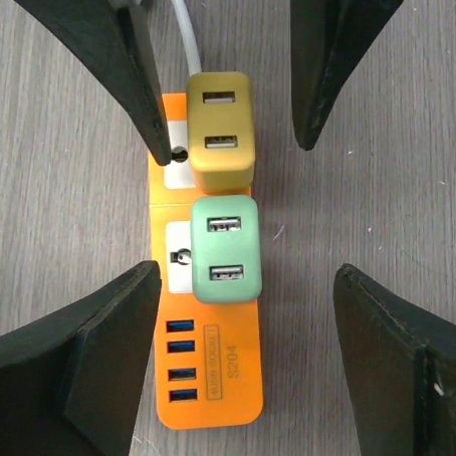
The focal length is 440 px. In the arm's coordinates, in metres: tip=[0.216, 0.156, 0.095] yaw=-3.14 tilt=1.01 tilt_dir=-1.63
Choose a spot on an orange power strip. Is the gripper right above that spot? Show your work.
Orange power strip: at (208, 365)
Spot straight below the gripper: (240, 273)
Gap right in the image ≈ -0.011 m
Gap up in the image ≈ -0.041 m
Image right, in the arm's axes = (cos(yaw), sin(yaw)) = (cos(-3.14), sin(-3.14)) = (-1.000, -0.002)
Image up, in the arm's axes = (-sin(yaw), cos(yaw)) = (0.002, -1.000)
Move = gap right · image right + gap up · image up = -0.011 · (-1.000, -0.002) + (-0.041) · (0.002, -1.000) = (0.011, 0.041) m
Goal = tip + move = (0.216, 0.156) + (0.011, 0.041) = (0.227, 0.197) m
Length of the move = √(0.011² + 0.041²) = 0.042 m
Lined up (within 0.02 m)? 0.042 ≥ 0.02, so no
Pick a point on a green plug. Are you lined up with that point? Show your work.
Green plug: at (226, 232)
Spot straight below the gripper: (240, 273)
Gap right in the image ≈ -0.006 m
Gap up in the image ≈ 0.015 m
Image right, in the arm's axes = (cos(yaw), sin(yaw)) = (cos(-3.14), sin(-3.14)) = (-1.000, -0.002)
Image up, in the arm's axes = (-sin(yaw), cos(yaw)) = (0.002, -1.000)
Move = gap right · image right + gap up · image up = -0.006 · (-1.000, -0.002) + 0.015 · (0.002, -1.000) = (0.006, -0.015) m
Goal = tip + move = (0.216, 0.156) + (0.006, -0.015) = (0.222, 0.141) m
Length of the move = √(0.006² + (-0.015)²) = 0.016 m
Lined up (within 0.02 m)? 0.016 < 0.02, so yes
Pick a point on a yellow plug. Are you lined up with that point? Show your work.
Yellow plug: at (220, 119)
Spot straight below the gripper: (240, 273)
Gap right in the image ≈ -0.009 m
Gap up in the image ≈ 0.059 m
Image right, in the arm's axes = (cos(yaw), sin(yaw)) = (cos(-3.14), sin(-3.14)) = (-1.000, -0.002)
Image up, in the arm's axes = (-sin(yaw), cos(yaw)) = (0.002, -1.000)
Move = gap right · image right + gap up · image up = -0.009 · (-1.000, -0.002) + 0.059 · (0.002, -1.000) = (0.009, -0.059) m
Goal = tip + move = (0.216, 0.156) + (0.009, -0.059) = (0.225, 0.097) m
Length of the move = √(0.009² + (-0.059)²) = 0.060 m
Lined up (within 0.02 m)? 0.060 ≥ 0.02, so no
